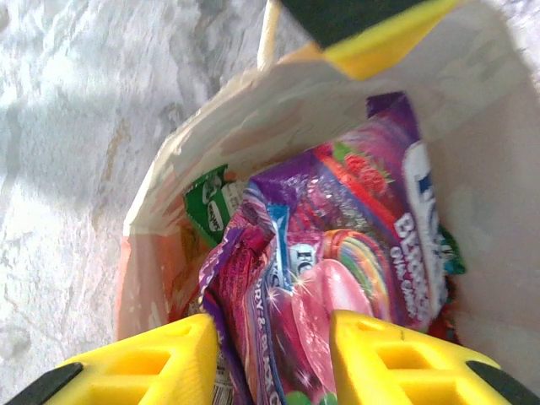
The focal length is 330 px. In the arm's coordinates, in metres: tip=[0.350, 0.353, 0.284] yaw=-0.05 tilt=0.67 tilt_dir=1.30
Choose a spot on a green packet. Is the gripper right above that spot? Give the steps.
Green packet: at (213, 198)
Where the gripper would land: (261, 315)
Offset right in the picture ≈ -0.019 m
Offset up in the picture ≈ 0.057 m
Picture right, in the arm's axes = (cos(yaw), sin(yaw)) = (cos(-0.05), sin(-0.05)) = (0.999, -0.050)
Picture up, in the arm's axes = (-sin(yaw), cos(yaw)) = (0.050, 0.999)
Move = offset right × picture right + offset up × picture up = -0.019 × (0.999, -0.050) + 0.057 × (0.050, 0.999) = (-0.016, 0.058) m
Target = tip + move = (0.350, 0.353) + (-0.016, 0.058) = (0.334, 0.411) m
Distance to move = √((-0.016)² + 0.058²) = 0.060 m
Lined up (within 0.02 m)? 0.060 ≥ 0.02, so no
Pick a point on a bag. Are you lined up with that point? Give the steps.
Bag: at (464, 79)
Where the gripper would land: (261, 315)
Offset right in the picture ≈ 0.107 m
Offset up in the picture ≈ 0.108 m
Picture right, in the arm's axes = (cos(yaw), sin(yaw)) = (cos(-0.05), sin(-0.05)) = (0.999, -0.050)
Picture up, in the arm's axes = (-sin(yaw), cos(yaw)) = (0.050, 0.999)
Move = offset right × picture right + offset up × picture up = 0.107 × (0.999, -0.050) + 0.108 × (0.050, 0.999) = (0.112, 0.103) m
Target = tip + move = (0.350, 0.353) + (0.112, 0.103) = (0.462, 0.456) m
Distance to move = √(0.112² + 0.103²) = 0.152 m
Lined up (within 0.02 m)? 0.152 ≥ 0.02, so no
